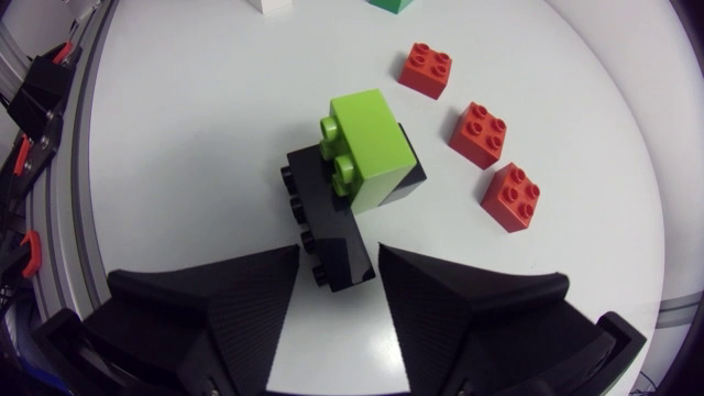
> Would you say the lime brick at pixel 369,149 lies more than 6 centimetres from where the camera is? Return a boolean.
true
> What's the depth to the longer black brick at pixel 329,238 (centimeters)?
around 9.9 centimetres
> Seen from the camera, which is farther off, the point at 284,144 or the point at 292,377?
the point at 284,144
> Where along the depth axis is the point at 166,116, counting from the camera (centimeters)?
around 14.5 centimetres
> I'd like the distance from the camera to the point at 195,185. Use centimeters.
around 13.2 centimetres
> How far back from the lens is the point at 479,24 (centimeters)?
around 21.2 centimetres
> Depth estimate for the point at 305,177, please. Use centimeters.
around 10.5 centimetres
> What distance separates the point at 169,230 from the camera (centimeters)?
around 12.3 centimetres
